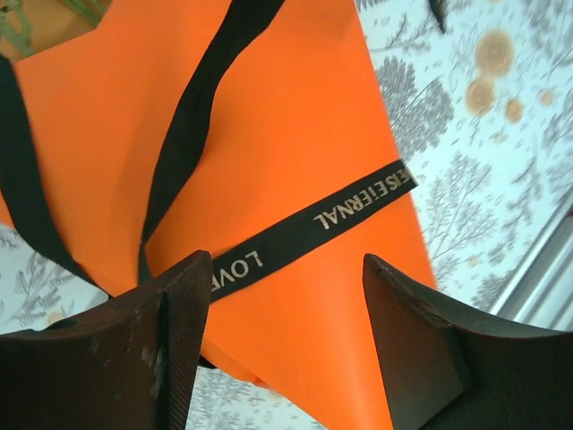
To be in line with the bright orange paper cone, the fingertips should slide 0.8 centimetres to the right.
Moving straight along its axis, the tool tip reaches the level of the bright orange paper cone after 10.7 centimetres.
